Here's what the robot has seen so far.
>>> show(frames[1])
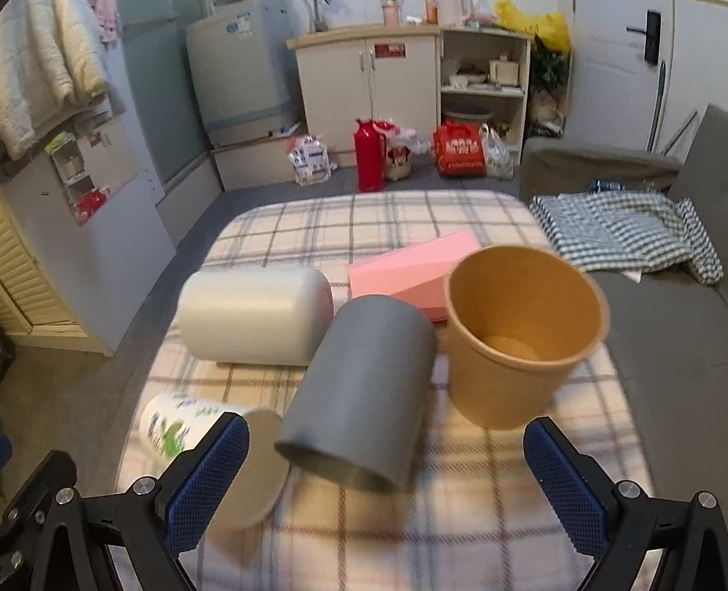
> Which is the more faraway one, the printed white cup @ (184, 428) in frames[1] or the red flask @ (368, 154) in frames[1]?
red flask
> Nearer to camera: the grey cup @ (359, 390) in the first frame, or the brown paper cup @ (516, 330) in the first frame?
grey cup
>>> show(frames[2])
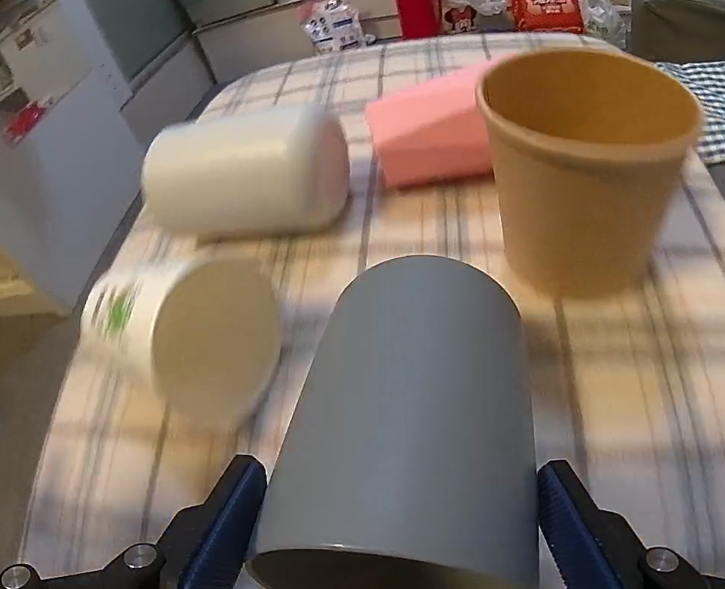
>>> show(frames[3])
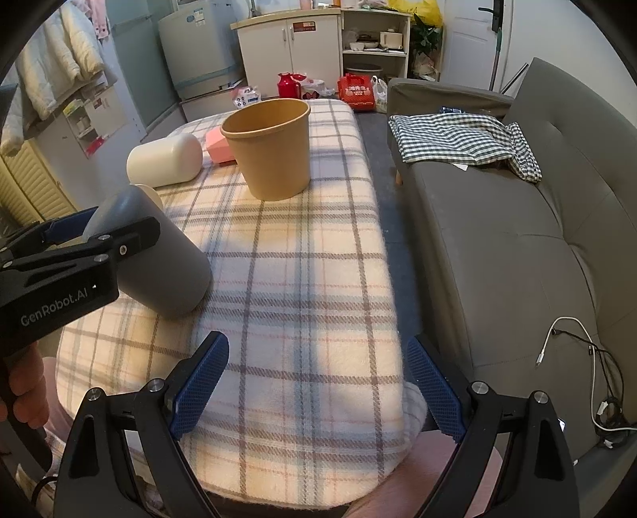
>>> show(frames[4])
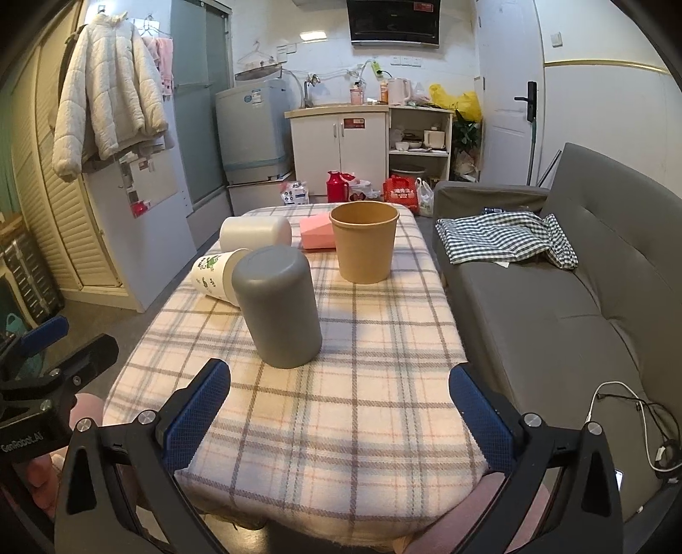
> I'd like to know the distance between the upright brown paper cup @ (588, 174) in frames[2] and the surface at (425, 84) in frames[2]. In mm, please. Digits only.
130
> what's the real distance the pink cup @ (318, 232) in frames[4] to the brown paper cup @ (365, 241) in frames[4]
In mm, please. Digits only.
115
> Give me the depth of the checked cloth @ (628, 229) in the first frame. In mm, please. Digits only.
596
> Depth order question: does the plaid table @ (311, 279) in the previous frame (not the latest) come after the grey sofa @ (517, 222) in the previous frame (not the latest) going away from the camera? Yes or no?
No
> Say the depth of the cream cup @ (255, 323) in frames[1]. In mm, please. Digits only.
204
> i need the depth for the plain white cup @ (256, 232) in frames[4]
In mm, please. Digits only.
373
